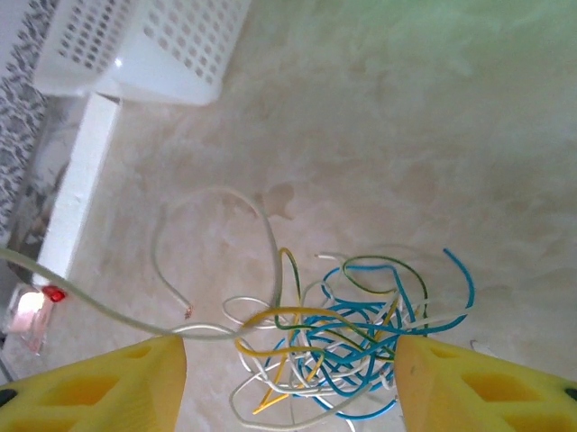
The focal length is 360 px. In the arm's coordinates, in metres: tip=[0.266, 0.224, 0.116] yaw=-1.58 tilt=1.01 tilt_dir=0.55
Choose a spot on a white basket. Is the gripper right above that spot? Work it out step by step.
White basket: pixel (137, 49)
Going straight down, the gripper lands at: (429, 350)
Gap right in the picture ≈ -0.142 m
Gap up in the picture ≈ 0.200 m
Picture right, in the arm's axes = (cos(yaw), sin(yaw)) = (cos(-1.58), sin(-1.58)) = (-0.009, -1.000)
Picture up, in the arm's axes = (-sin(yaw), cos(yaw)) = (1.000, -0.009)
Move = gap right · picture right + gap up · picture up = -0.142 · (-0.009, -1.000) + 0.200 · (1.000, -0.009) = (0.201, 0.140) m
Target = tip + move = (0.266, 0.224) + (0.201, 0.140) = (0.467, 0.364) m
Length of the move = √(0.201² + 0.140²) = 0.245 m
Lined up (within 0.02 m)? 0.245 ≥ 0.02, so no
